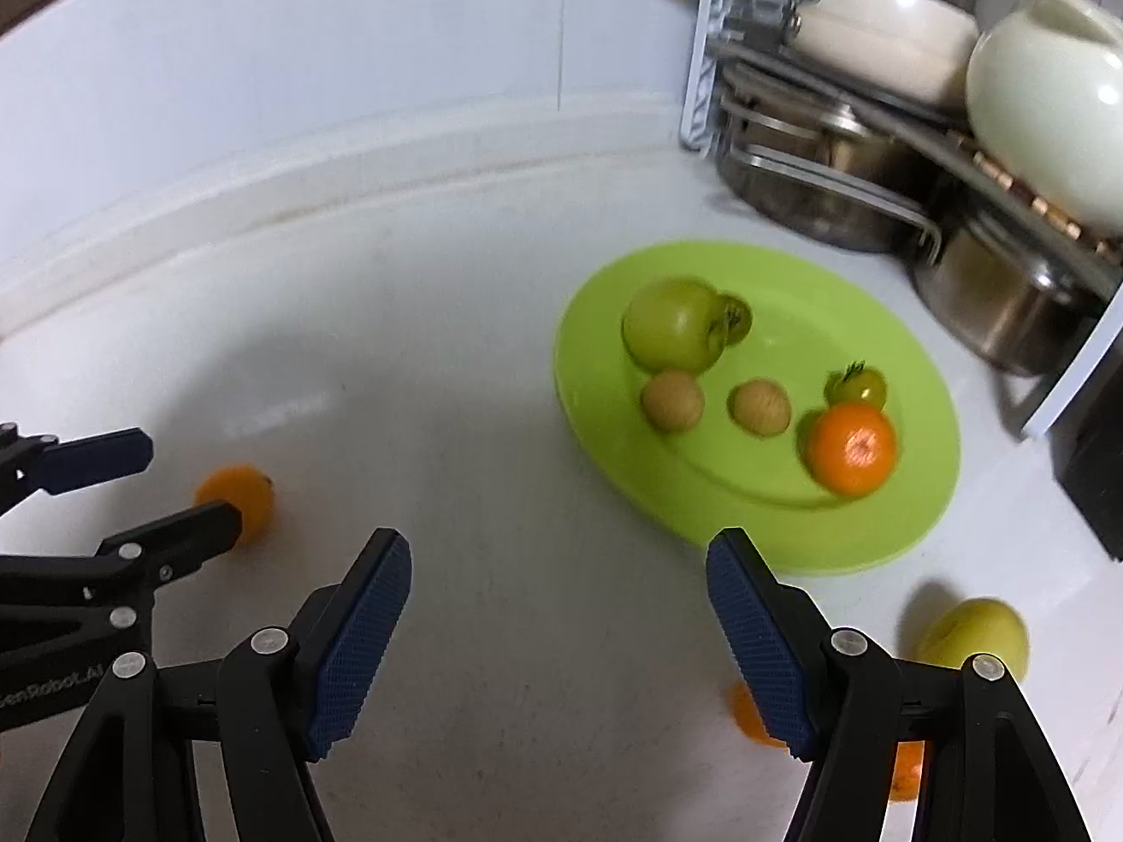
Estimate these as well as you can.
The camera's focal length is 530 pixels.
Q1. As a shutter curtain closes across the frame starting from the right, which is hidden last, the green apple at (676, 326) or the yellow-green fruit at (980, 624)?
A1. The green apple.

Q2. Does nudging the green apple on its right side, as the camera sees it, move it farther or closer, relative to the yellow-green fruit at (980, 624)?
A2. Farther.

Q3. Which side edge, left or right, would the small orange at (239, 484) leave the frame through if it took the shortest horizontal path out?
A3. Left.

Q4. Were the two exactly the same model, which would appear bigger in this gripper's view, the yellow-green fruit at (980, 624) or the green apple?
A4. The yellow-green fruit.

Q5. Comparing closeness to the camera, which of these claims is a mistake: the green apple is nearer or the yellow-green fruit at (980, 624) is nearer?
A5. The green apple is nearer.

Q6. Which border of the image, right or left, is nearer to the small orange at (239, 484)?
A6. Left.

